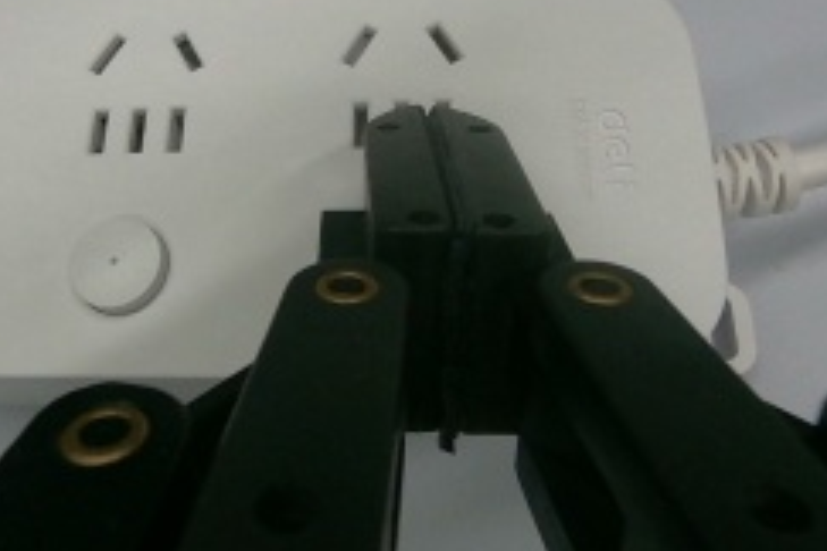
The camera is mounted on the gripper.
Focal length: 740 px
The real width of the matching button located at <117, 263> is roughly 1.4 cm.
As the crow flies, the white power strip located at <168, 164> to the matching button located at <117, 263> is 1.7 cm.
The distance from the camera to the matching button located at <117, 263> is 10.9 cm.
